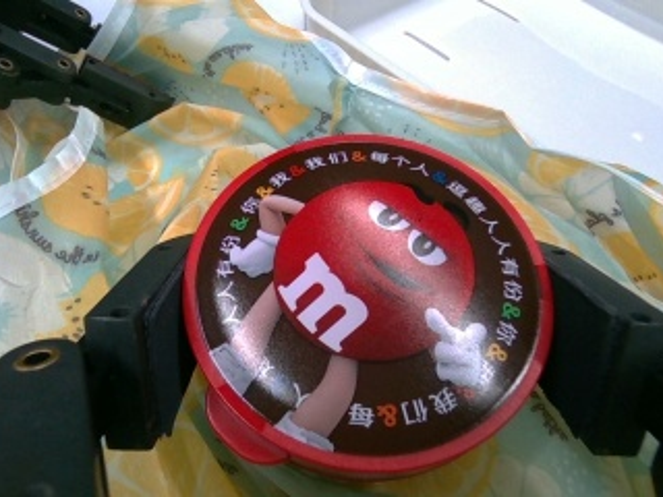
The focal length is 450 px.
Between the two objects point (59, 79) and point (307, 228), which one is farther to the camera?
point (59, 79)

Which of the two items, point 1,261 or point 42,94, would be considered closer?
point 1,261

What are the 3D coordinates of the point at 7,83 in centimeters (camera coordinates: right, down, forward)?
(-12.2, -6.2, 16.3)

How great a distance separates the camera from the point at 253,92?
0.590ft

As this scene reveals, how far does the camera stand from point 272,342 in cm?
7.9

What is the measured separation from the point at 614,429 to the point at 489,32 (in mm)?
256

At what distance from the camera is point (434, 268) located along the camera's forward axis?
0.087m

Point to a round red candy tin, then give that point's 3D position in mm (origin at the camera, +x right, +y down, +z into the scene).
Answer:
(365, 301), at (6, 10, 83)

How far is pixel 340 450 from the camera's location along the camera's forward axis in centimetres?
7.1

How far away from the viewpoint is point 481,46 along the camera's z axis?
0.861 feet

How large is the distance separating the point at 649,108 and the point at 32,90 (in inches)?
11.52

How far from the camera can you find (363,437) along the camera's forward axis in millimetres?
72

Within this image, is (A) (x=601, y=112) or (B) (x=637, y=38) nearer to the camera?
(A) (x=601, y=112)

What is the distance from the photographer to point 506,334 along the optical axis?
0.081 meters

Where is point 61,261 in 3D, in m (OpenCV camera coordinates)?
(-0.071, 0.004, 0.115)

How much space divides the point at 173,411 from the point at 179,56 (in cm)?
15.8

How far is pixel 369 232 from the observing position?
0.089 m
